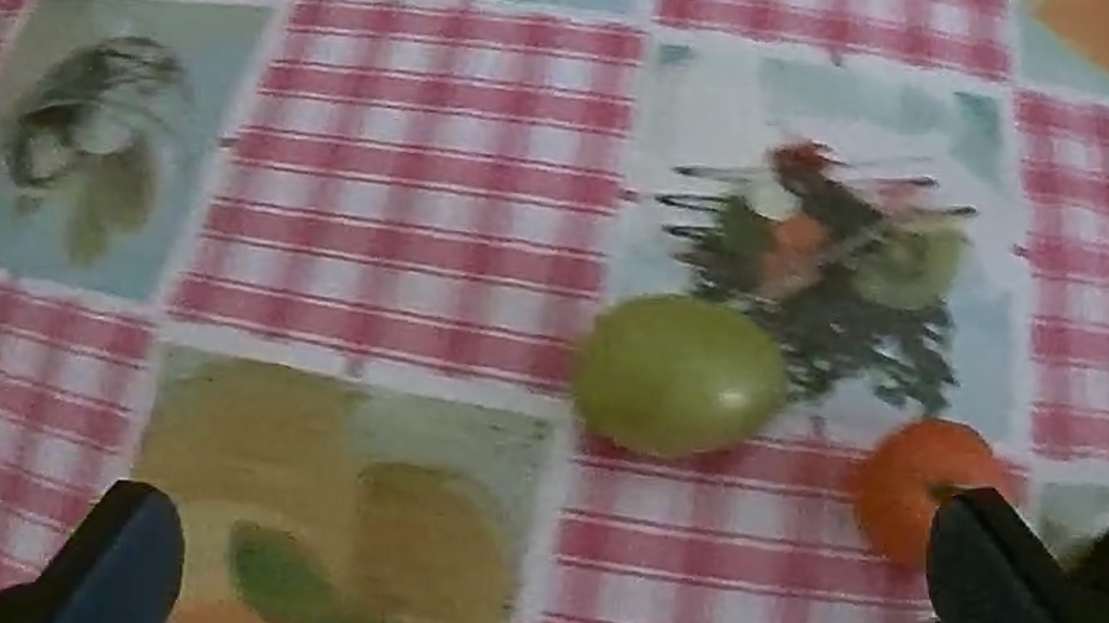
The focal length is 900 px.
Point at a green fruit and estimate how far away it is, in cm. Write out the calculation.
Position in the image: (673, 373)
Edges: (574, 375), (784, 375)
Apparent size = 784 − 574 = 210 px
True size ≈ 5.1 cm
Depth = focal length × true size ÷ apparent size = 900 × 5.1 ÷ 210 = 21.9 cm
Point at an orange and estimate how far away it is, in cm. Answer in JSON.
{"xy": [934, 459], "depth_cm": 19.2}
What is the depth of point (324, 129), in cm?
28.1
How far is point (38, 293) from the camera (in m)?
0.258
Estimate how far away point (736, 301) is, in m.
0.245
